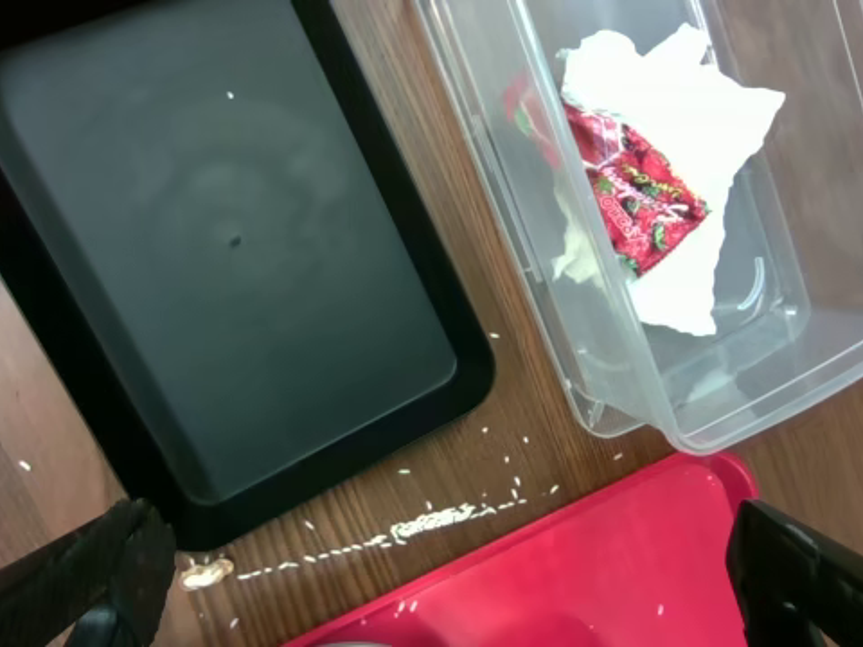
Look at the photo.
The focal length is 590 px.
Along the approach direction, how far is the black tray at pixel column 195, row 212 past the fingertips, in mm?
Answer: Approximately 229 millimeters
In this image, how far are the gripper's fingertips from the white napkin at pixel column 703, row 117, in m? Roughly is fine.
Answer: Approximately 0.32 meters
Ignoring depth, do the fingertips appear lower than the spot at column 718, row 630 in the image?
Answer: No
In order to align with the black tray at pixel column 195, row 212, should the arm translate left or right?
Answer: Left
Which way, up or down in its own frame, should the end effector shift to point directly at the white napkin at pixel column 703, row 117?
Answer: Up
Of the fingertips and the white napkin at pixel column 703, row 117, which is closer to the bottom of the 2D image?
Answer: The fingertips
